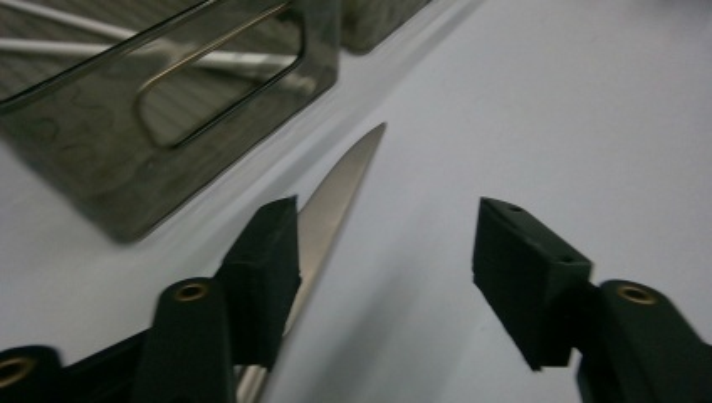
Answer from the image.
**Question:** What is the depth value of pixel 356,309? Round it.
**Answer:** 15 centimeters

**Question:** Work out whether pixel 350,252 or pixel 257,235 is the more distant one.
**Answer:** pixel 350,252

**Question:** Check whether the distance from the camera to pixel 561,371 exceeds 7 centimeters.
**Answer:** yes

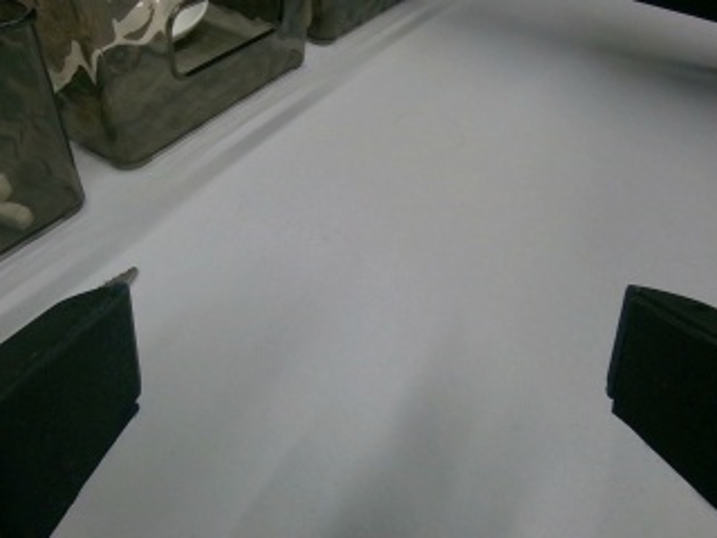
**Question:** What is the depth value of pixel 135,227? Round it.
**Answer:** 19 centimeters

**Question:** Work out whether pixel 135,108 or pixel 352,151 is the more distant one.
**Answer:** pixel 352,151

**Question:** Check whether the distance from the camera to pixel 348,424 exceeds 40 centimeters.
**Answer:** no

